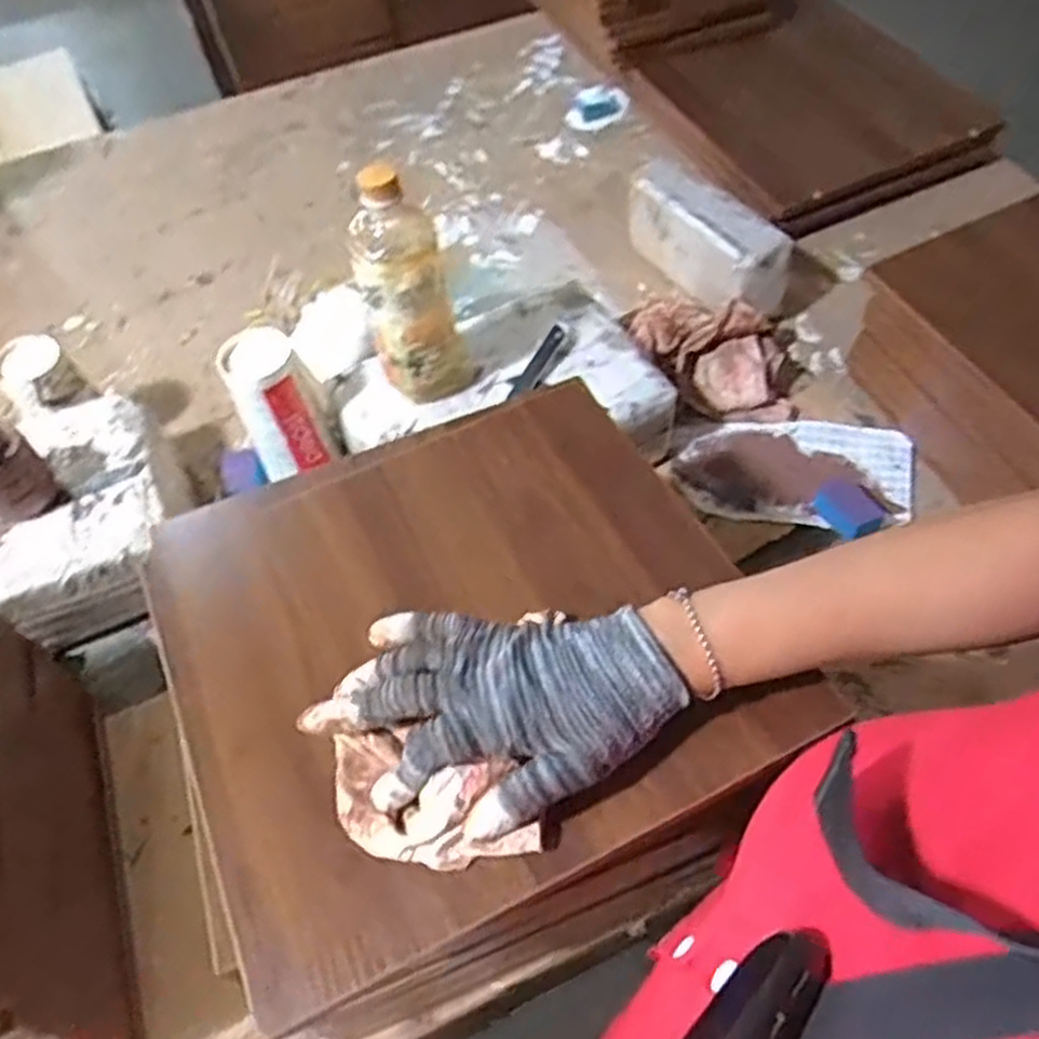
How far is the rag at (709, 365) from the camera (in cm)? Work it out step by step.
Edge pixels: (627, 333), (786, 349)
Actual size ≈ 16.7 cm
Size in pixels = sqrt((786 - 627)^2 + (349 - 333)^2) = 160 px
Focal length ≈ 830 px
Depth = focal length * actual size / size in pixels = 830 * 16.7 / 160 = 86.6 cm
